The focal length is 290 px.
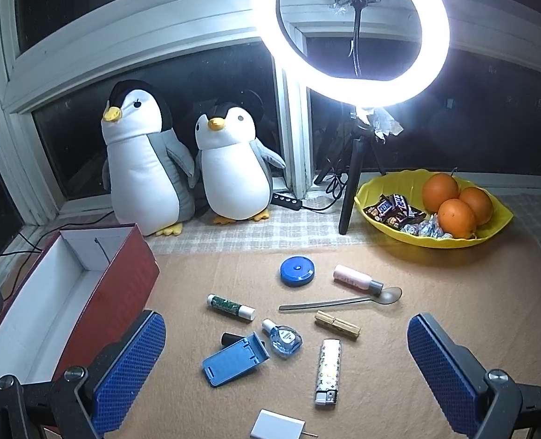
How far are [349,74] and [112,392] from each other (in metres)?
0.43

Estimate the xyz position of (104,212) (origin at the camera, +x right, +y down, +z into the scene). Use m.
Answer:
(-0.419, -0.020, 0.638)

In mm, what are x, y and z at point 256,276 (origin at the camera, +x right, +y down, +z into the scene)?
(-20, 85, 420)

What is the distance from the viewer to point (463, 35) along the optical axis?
350 millimetres

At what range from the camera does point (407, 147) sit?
1.804ft

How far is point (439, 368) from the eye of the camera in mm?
74

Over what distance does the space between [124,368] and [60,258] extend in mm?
470

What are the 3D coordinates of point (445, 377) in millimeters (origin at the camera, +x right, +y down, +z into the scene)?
(55, 50, 69)

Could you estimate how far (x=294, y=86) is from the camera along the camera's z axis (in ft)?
1.48

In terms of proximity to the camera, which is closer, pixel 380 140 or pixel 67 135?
pixel 380 140

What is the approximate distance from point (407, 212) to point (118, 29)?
0.60 meters

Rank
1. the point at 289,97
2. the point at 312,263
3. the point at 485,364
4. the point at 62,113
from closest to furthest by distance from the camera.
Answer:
1. the point at 485,364
2. the point at 312,263
3. the point at 289,97
4. the point at 62,113

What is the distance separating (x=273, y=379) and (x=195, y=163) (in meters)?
0.39

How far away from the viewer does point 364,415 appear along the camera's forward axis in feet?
0.77

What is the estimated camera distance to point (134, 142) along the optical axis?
446 mm

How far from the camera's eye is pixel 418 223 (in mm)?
449

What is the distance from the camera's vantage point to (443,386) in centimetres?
6.9

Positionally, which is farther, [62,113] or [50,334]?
[62,113]

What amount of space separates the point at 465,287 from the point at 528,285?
0.13 metres

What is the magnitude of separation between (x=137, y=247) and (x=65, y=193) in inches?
20.08

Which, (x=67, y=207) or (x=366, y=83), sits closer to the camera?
(x=366, y=83)

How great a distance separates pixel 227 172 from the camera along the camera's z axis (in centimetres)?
47.5

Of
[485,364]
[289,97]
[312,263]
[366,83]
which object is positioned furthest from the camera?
[289,97]
